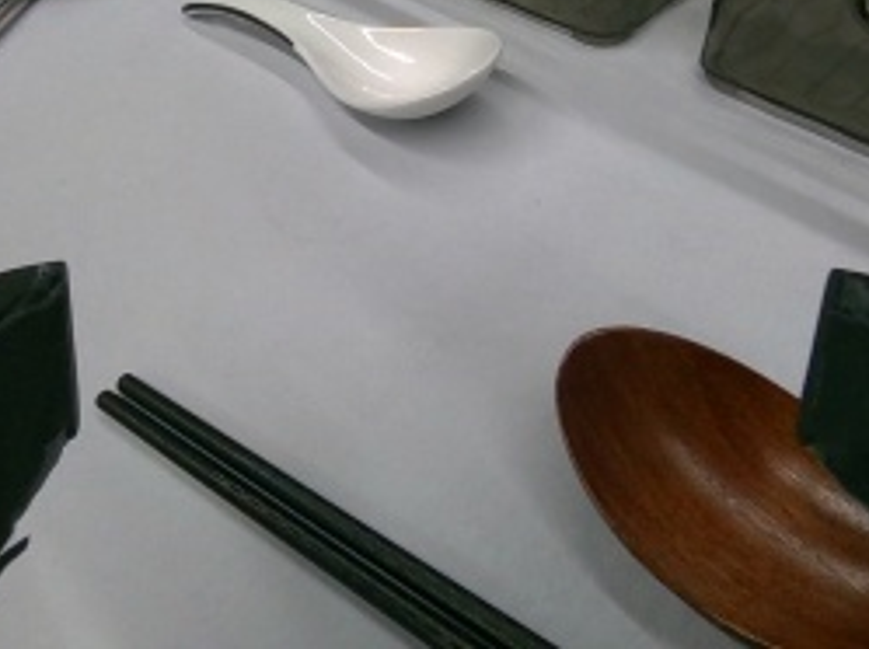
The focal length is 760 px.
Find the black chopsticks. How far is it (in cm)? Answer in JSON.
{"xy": [301, 521], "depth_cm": 14.0}
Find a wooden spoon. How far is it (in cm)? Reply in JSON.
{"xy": [738, 493], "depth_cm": 12.6}
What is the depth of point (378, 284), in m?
0.18
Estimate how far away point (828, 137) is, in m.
0.19
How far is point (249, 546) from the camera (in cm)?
13.9
